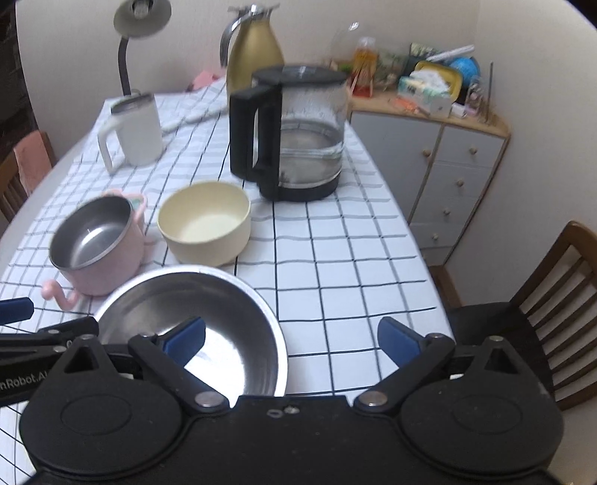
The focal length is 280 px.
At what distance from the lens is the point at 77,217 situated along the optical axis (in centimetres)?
28.5

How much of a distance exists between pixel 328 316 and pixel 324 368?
0.187 feet

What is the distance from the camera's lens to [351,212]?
0.391m

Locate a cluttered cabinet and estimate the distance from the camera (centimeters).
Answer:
[447,149], 72.5 centimeters

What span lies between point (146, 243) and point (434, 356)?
36.6cm

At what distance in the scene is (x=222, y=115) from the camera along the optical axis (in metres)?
0.632

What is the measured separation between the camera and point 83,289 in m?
0.252

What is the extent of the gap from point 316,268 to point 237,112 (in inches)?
7.82

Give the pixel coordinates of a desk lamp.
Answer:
[141,14]

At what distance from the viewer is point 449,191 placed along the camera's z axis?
0.856m

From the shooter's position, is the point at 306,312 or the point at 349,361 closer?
the point at 349,361

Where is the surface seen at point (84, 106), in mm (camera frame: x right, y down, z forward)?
(-838, -590, 757)

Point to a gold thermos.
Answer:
(253,52)

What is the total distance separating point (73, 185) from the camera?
1.455 feet

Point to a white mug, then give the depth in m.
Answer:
(136,130), 0.418 m

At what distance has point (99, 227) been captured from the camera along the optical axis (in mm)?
309

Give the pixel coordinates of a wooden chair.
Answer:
(540, 298)

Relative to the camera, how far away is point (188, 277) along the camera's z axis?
0.251 metres

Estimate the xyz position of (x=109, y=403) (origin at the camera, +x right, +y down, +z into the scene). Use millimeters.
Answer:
(-42, 34, 46)

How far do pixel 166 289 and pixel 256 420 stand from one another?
23.2cm

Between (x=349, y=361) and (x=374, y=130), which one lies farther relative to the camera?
(x=374, y=130)

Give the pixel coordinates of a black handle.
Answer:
(269,137)
